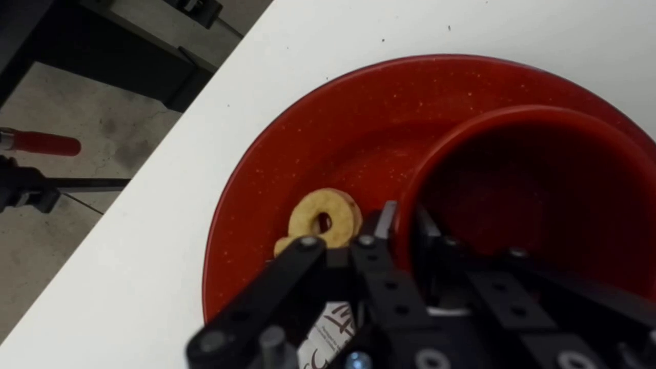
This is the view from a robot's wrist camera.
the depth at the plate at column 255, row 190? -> Approximately 221 millimetres.
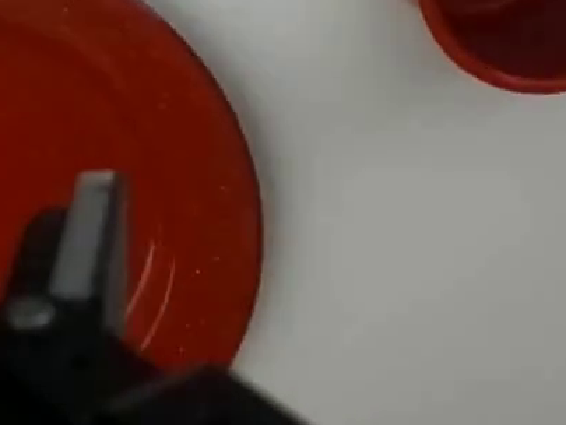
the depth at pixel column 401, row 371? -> Approximately 485 millimetres.
